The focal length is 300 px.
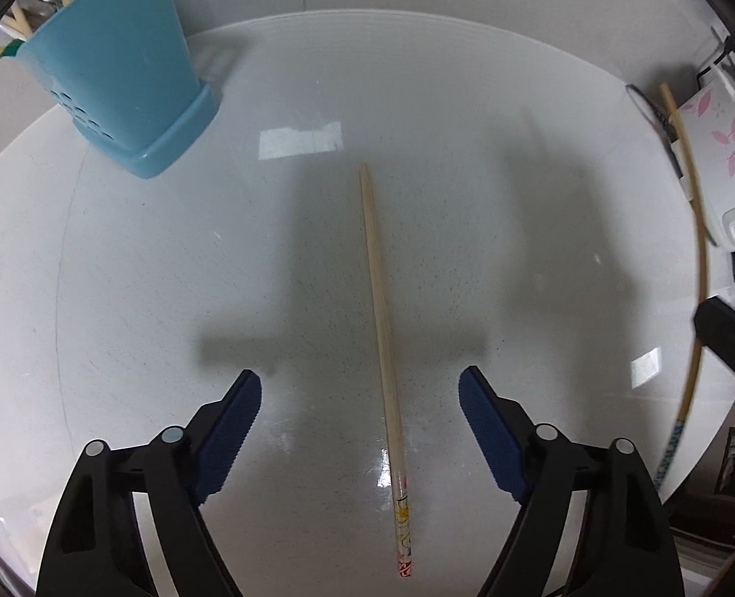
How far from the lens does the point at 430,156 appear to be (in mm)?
169

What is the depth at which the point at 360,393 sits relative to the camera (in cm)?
14.2

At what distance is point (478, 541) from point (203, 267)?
0.228m

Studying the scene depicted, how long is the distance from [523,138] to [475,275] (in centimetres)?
12.4

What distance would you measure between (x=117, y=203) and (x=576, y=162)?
1.131 ft

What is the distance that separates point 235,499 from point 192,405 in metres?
0.057

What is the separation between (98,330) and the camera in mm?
131

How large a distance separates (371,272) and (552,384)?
0.419 ft

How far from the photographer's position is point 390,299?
0.151 m

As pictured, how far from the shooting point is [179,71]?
11.0 centimetres

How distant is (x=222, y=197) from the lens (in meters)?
0.152

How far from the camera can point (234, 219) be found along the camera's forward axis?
150mm

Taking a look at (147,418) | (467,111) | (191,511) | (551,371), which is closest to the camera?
(191,511)

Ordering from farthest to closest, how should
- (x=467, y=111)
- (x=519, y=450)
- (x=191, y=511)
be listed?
(x=467, y=111), (x=519, y=450), (x=191, y=511)

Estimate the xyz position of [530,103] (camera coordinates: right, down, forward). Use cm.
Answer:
(14.1, -16.6, 19.2)

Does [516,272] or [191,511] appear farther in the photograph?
[516,272]

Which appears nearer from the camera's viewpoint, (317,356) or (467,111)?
(317,356)

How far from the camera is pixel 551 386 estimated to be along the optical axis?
0.153 m

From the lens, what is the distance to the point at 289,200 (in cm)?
15.5

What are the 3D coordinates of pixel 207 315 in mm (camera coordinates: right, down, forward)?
(-82, 9, 141)

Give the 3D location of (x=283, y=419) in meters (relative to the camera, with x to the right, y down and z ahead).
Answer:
(-0.041, 0.059, 0.137)

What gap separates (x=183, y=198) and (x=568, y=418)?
274 millimetres

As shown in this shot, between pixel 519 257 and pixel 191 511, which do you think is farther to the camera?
pixel 519 257
